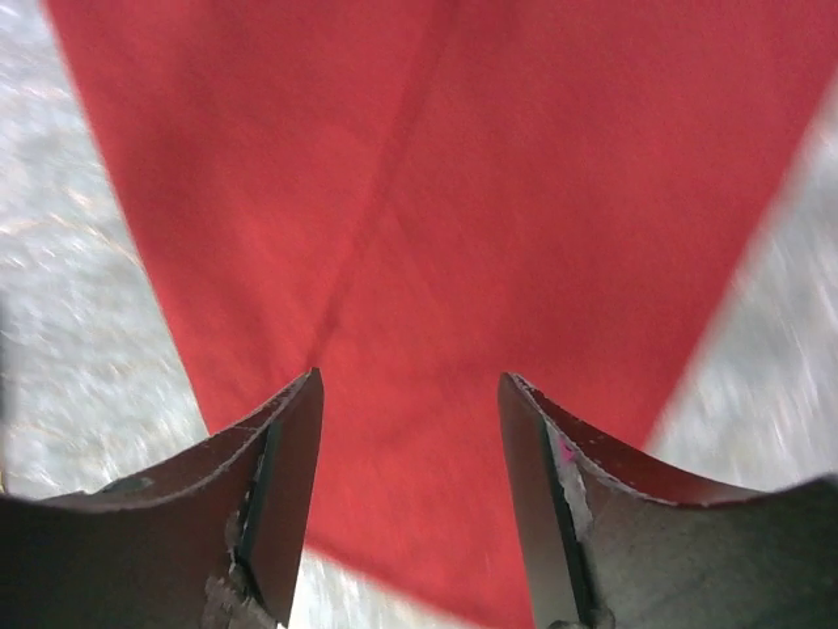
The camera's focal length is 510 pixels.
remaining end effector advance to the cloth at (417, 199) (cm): 13
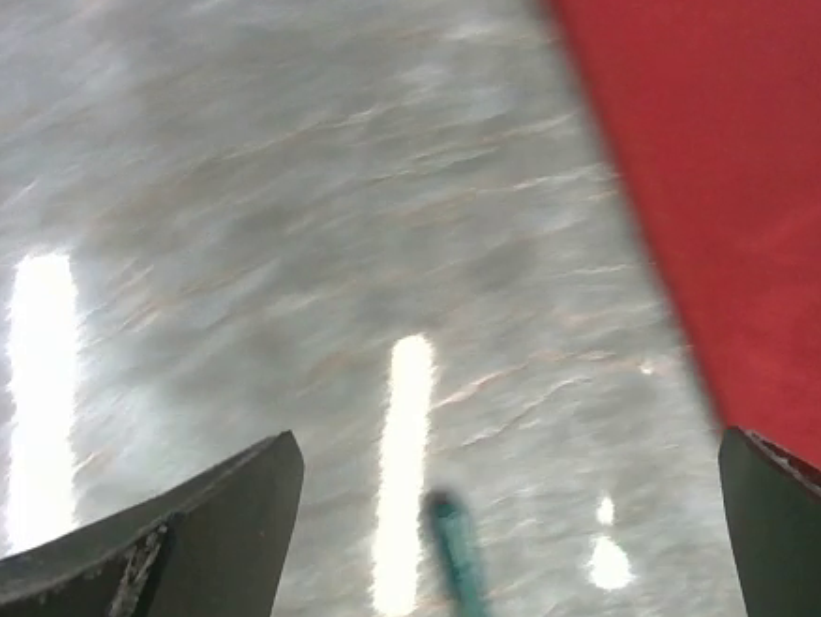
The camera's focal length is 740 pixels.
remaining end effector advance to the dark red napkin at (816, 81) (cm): 26
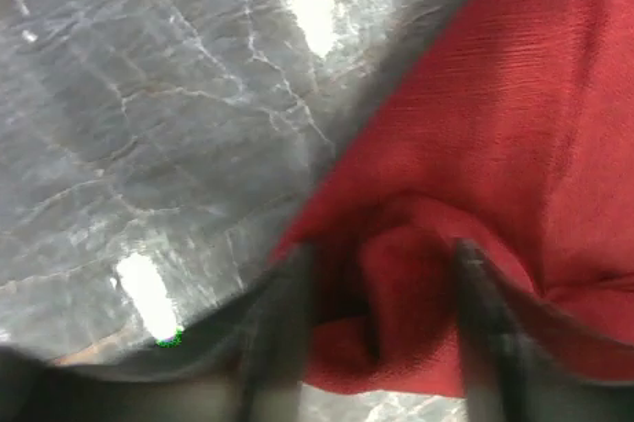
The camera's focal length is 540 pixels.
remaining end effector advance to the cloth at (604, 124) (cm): 4
